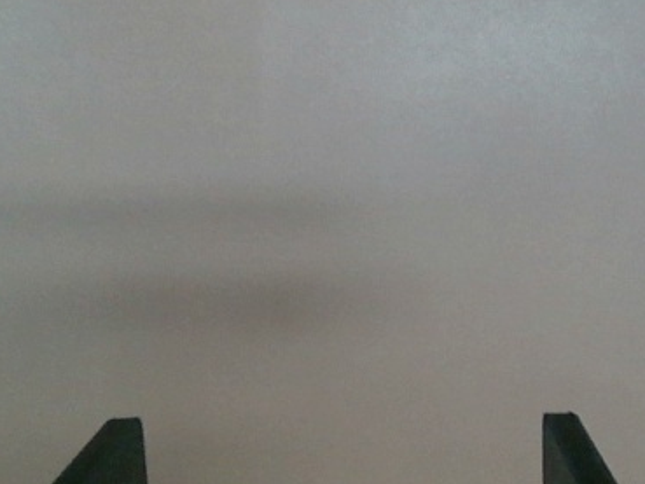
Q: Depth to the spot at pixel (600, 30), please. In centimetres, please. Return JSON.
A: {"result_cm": 57.4}
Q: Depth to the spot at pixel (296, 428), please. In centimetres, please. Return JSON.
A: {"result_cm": 67.3}
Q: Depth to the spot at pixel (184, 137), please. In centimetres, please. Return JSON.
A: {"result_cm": 62.7}
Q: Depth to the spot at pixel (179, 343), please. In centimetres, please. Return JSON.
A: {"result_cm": 66.6}
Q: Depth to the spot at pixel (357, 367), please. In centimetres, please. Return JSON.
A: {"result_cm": 65.6}
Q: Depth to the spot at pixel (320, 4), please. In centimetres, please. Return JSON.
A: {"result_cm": 59.2}
